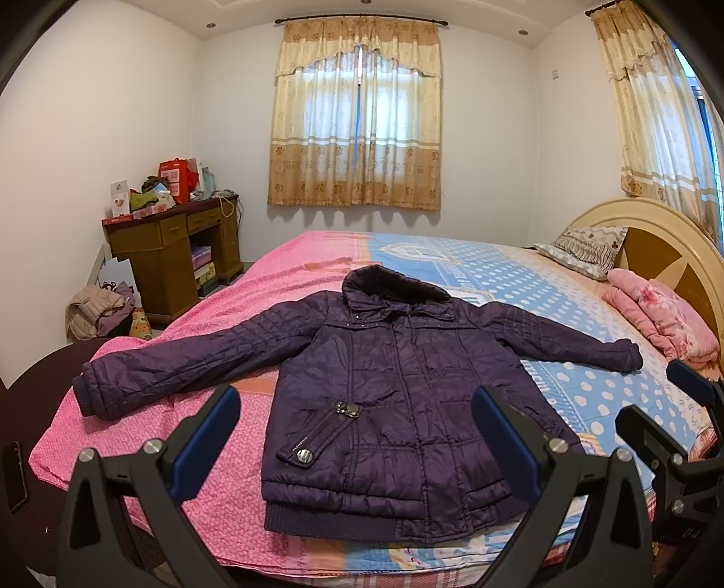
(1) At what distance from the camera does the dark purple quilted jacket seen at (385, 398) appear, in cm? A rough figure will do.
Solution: Somewhere near 36 cm.
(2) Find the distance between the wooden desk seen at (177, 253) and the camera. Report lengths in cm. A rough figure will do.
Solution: Close to 146 cm.
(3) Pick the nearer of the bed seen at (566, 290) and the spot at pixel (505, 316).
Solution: That would be the spot at pixel (505, 316).
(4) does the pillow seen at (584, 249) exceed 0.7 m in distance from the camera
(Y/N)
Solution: Y
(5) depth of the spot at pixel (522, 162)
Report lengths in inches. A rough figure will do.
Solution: Somewhere near 73 in.
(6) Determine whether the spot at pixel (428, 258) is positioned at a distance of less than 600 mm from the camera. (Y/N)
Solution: N
